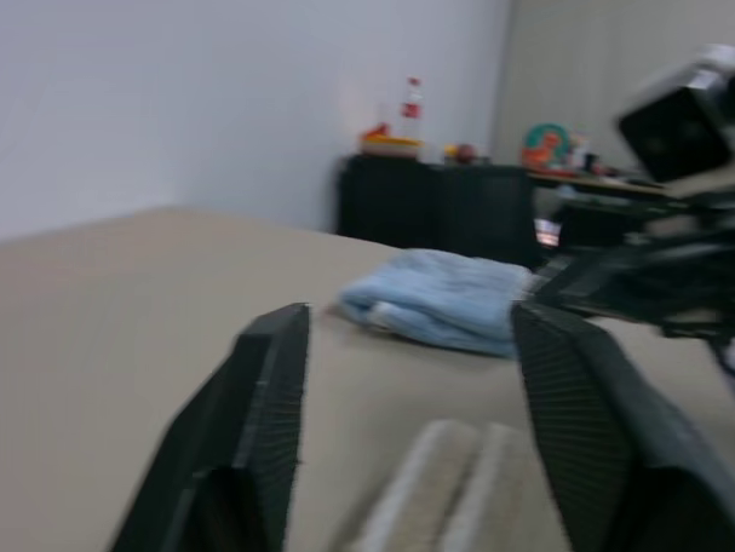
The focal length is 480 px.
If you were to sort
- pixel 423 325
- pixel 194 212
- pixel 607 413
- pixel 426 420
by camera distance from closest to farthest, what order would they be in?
pixel 607 413 < pixel 426 420 < pixel 423 325 < pixel 194 212

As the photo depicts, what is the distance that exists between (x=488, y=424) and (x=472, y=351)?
0.105 metres

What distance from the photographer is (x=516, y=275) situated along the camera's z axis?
420 millimetres

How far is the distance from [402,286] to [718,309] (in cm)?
25.2

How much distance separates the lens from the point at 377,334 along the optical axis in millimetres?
401

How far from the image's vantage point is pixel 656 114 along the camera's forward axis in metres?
0.201

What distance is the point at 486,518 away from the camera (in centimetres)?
21.8

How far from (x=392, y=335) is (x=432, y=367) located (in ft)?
0.180

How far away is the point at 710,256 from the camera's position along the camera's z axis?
0.600 ft

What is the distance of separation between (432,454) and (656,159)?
18.2 cm

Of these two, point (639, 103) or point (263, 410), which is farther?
point (639, 103)

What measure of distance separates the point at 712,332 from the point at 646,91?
4.23 inches

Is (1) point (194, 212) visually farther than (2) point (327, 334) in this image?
Yes

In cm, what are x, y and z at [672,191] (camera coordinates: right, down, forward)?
(13.8, -3.8, 21.4)

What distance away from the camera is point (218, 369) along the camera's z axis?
0.243ft

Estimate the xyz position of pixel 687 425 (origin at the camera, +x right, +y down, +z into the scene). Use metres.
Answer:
(0.043, 0.020, 0.063)

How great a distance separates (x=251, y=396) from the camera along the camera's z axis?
67 millimetres

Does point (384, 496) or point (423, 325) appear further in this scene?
point (423, 325)

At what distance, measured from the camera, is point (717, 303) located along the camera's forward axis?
7.27 inches

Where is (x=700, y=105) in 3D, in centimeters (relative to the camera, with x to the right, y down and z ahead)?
(13.4, -6.9, 19.1)

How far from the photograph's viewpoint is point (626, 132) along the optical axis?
212 mm

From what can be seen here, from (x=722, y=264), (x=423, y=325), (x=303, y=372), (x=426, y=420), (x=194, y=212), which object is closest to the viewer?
(x=303, y=372)
